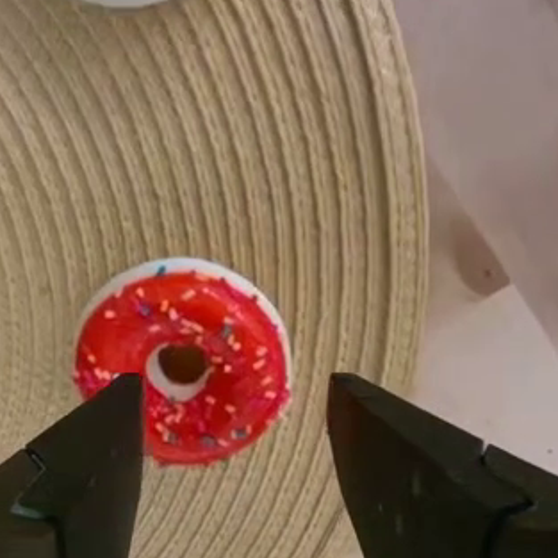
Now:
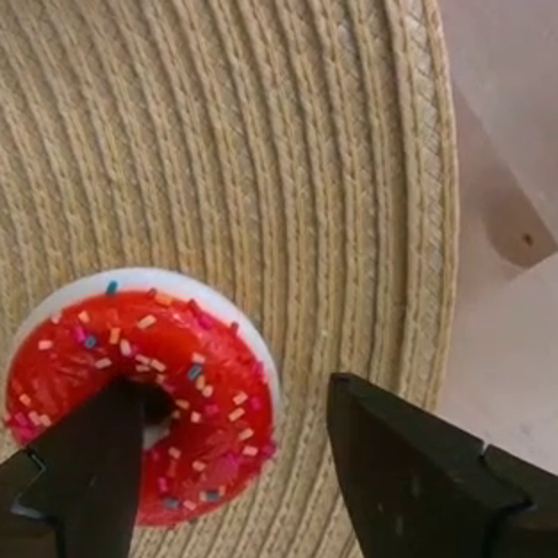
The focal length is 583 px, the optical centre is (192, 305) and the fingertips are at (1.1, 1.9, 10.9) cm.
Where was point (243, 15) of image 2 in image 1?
[259, 68]
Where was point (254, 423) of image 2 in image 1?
[272, 371]
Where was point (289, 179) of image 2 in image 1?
[296, 192]
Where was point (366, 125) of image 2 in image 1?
[354, 150]
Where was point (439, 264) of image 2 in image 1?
[413, 256]
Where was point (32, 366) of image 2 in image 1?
[99, 331]
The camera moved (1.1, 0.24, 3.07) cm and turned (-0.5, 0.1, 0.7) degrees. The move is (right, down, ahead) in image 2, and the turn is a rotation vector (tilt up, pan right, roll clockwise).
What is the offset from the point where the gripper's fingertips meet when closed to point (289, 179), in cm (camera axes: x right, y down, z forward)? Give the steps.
In image 1: (296, 192)
Lens distortion: small
Corrected for the turn = (296, 192) rotated by (0.5, -0.1, -0.7) degrees = (294, 185)
Disparity in y = 185 - 179 = 6 px, too small to triangulate
Estimated depth ≈ 10.1 cm
Right of the camera = (x - centre x) · depth / focal length = (289 - 192) · 10.1 / 583 = 1.7 cm
Down from the camera = (y - centre y) · depth / focal length = (179 - 305) · 10.1 / 583 = -2.2 cm
From the fingertips = (right, down, depth) - fingertips = (1.7, -2.2, 10.1) - (1.1, 1.9, 10.9) = (0.6, -4.1, -0.8) cm
If I closed now, would that point be between the fingertips? no
